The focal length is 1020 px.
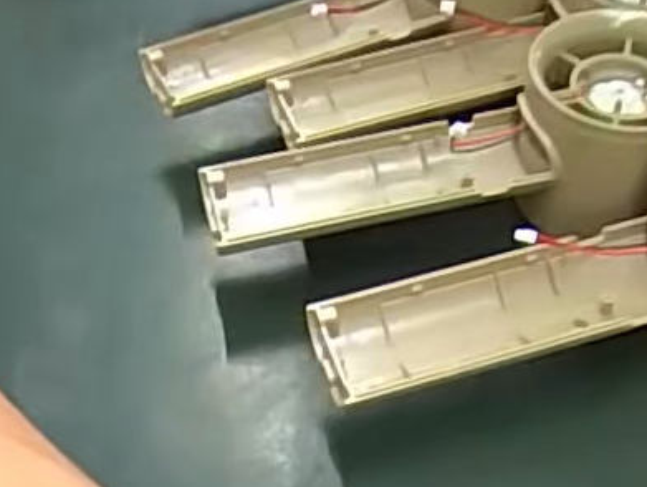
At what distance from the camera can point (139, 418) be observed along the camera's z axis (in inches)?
11.51

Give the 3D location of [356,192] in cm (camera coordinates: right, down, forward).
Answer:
(1.1, -1.6, 32.7)

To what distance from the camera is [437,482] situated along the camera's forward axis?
28.7 cm

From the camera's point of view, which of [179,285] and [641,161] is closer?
[641,161]

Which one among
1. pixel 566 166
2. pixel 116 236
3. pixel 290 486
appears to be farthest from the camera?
pixel 116 236

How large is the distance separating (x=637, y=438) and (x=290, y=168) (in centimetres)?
13.2

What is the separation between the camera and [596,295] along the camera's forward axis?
0.939ft

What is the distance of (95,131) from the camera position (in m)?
0.373

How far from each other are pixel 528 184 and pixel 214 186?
97 mm

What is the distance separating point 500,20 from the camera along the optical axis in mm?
362

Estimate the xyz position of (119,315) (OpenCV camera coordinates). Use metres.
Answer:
(-0.064, 0.023, 0.319)

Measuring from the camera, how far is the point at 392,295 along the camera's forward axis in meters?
0.284

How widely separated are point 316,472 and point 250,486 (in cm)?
1.8

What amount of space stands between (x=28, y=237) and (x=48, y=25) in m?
0.111

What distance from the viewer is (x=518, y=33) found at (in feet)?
1.188

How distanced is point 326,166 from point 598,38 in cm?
9.5

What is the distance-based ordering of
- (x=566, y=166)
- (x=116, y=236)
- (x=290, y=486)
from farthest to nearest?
(x=116, y=236)
(x=566, y=166)
(x=290, y=486)

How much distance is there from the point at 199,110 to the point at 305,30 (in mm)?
52

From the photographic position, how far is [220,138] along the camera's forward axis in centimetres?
36.5

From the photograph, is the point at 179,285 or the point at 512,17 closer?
the point at 179,285

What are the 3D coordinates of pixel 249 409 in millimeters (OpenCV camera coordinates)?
(-22, 48, 293)

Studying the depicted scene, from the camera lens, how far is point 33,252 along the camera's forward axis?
0.345 meters

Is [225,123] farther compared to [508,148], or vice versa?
[225,123]
